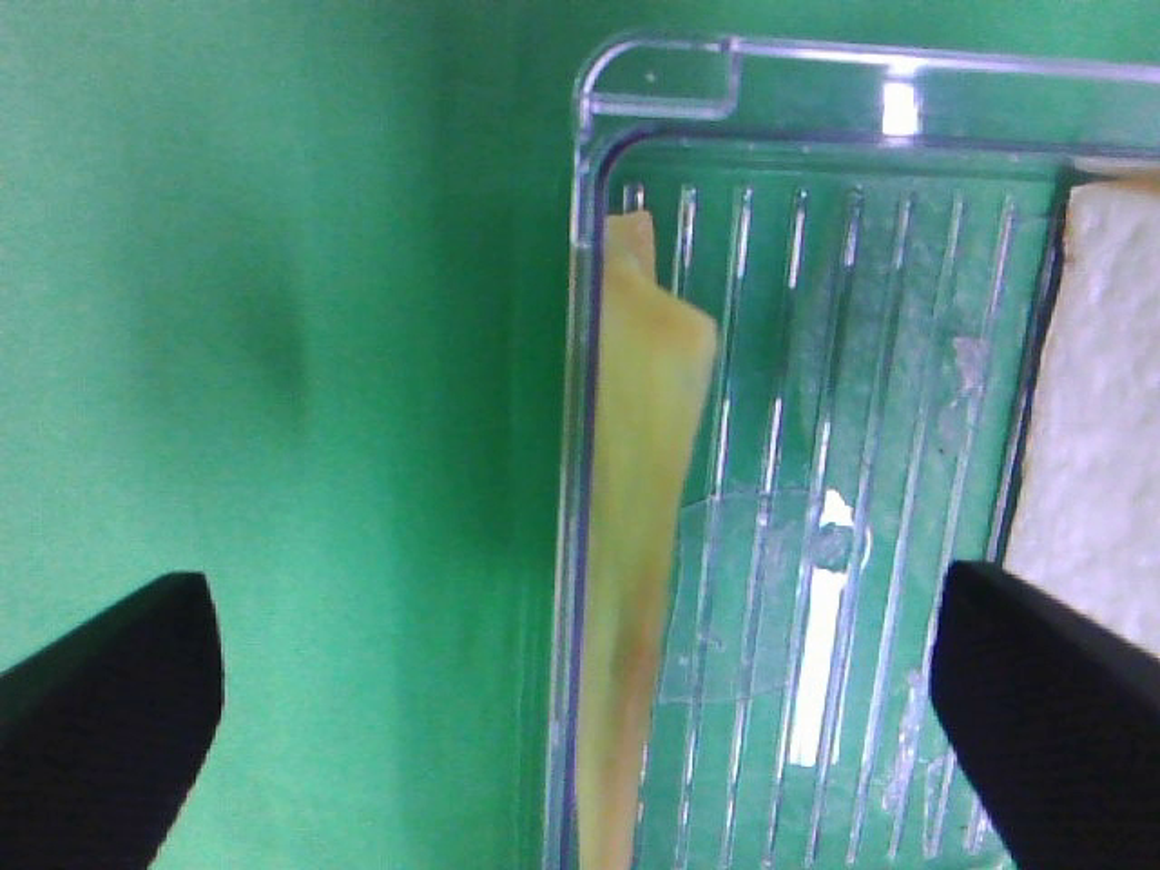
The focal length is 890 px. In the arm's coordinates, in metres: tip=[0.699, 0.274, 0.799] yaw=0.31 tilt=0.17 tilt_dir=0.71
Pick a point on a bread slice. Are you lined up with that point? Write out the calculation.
Bread slice: pixel (1084, 530)
Where the gripper would land: (519, 458)
Offset right in the image: about 0.109 m
Offset up in the image: about -0.010 m
Image right, in the arm's axes = (cos(yaw), sin(yaw)) = (cos(0.31), sin(0.31)) = (0.952, 0.305)
Image up, in the arm's axes = (-sin(yaw), cos(yaw)) = (-0.305, 0.952)
Move = offset right * image right + offset up * image up = 0.109 * (0.952, 0.305) + (-0.010) * (-0.305, 0.952) = (0.107, 0.024) m
Target = tip + move = (0.699, 0.274) + (0.107, 0.024) = (0.806, 0.298) m
Distance to move = sqrt(0.107^2 + 0.024^2) = 0.110 m
Lined up (within 0.02 m)? 0.110 >= 0.02, so no
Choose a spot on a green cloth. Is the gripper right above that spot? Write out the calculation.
Green cloth: pixel (283, 216)
Where the gripper would land: (519, 458)
Offset right in the image: about -0.042 m
Offset up in the image: about 0.048 m
Image right, in the arm's axes = (cos(yaw), sin(yaw)) = (cos(0.31), sin(0.31)) = (0.952, 0.305)
Image up, in the arm's axes = (-sin(yaw), cos(yaw)) = (-0.305, 0.952)
Move = offset right * image right + offset up * image up = -0.042 * (0.952, 0.305) + 0.048 * (-0.305, 0.952) = (-0.055, 0.033) m
Target = tip + move = (0.699, 0.274) + (-0.055, 0.033) = (0.644, 0.307) m
Distance to move = sqrt((-0.055)^2 + 0.033^2) = 0.064 m
Lined up (within 0.02 m)? 0.064 >= 0.02, so no
